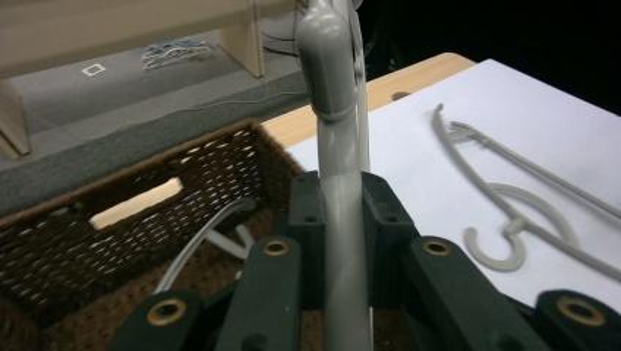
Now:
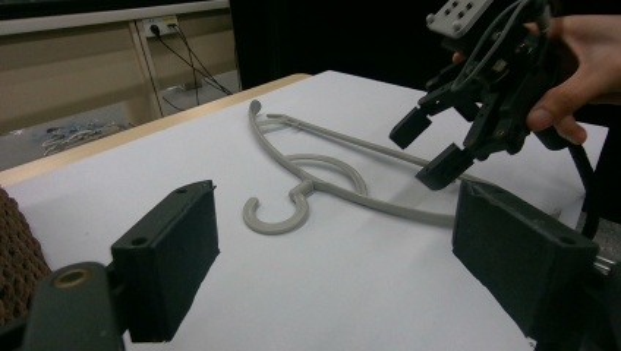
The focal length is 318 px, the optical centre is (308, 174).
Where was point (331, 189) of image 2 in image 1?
[542, 232]
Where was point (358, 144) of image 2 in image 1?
[553, 179]
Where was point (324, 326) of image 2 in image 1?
out of view
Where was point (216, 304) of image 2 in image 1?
hidden
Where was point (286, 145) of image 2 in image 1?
[479, 166]
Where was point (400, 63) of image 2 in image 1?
[543, 40]
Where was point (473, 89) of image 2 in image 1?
out of view
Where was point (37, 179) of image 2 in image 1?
hidden
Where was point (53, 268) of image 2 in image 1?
hidden
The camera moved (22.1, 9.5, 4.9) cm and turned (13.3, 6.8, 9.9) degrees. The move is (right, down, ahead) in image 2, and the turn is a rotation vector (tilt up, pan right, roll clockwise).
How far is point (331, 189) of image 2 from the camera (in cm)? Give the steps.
Same point in image 1: (542, 232)
Lens distortion: small
With the camera's turn undone = (542, 232) rotated by (-13.3, -6.8, -9.9) degrees = (511, 266)
Disparity in x = 511 - 331 = 180 px
Pixels from centre = 511 - 308 = 203 px
Depth = (focal length * move right - pixels from centre * move ahead) / disparity = (318 * 22.1 - 203 * 4.9) / 180 = (7027.8 - 994.7) / 180 = 6033.1 / 180 = 33.5 cm
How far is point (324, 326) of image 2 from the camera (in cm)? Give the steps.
Same point in image 1: out of view, so can't triangulate
Depth by eye: about 21.4 cm
